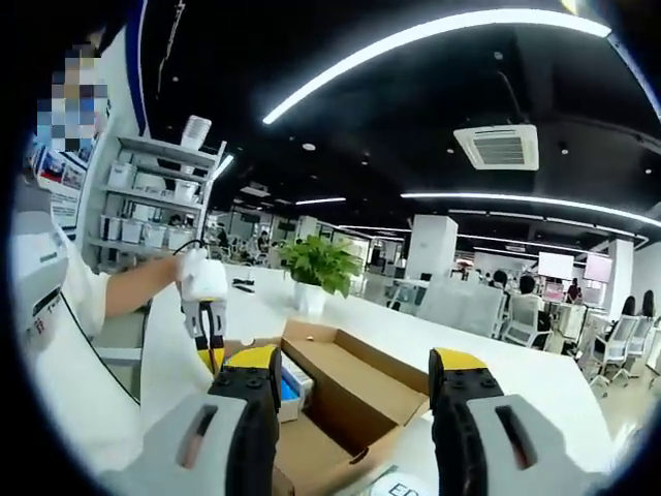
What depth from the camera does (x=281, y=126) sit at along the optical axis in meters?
2.79

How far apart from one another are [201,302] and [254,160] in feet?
15.02

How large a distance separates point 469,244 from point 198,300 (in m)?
5.83

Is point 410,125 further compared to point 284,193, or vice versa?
point 284,193

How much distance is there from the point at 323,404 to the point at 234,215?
5523 millimetres

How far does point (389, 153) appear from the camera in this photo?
9.981ft

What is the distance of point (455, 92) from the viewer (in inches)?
59.61

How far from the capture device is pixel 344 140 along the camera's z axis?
9.703 ft

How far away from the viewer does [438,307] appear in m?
1.12

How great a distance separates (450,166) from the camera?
2878mm

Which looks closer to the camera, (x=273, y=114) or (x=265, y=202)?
(x=273, y=114)

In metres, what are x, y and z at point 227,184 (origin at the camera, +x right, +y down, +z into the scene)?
(-3.004, -1.674, 4.623)

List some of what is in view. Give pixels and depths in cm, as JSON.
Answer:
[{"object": "potted plant", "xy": [318, 271], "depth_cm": 86.0}]

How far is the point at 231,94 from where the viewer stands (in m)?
2.01

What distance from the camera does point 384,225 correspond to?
5223 millimetres

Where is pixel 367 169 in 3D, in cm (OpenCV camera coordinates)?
(33.4, -148.5, 375.4)

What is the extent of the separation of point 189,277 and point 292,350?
22.9 cm
